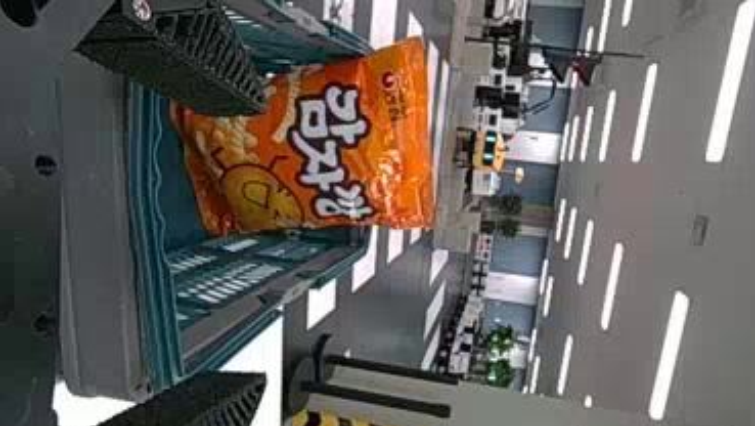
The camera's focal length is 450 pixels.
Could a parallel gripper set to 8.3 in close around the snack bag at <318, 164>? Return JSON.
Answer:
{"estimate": true}
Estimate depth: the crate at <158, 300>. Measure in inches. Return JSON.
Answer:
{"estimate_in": 7.5}
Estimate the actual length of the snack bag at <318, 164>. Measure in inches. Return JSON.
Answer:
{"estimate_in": 8.4}
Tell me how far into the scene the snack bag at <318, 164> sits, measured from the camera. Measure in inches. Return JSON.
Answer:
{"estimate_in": 15.0}
